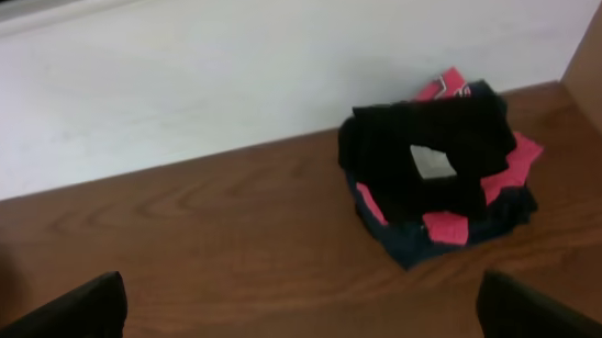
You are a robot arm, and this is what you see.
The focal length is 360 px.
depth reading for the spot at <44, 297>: 66.6 centimeters
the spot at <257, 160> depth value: 75.2 centimeters
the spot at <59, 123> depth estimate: 65.7 centimeters
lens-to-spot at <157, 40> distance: 54.3 centimeters
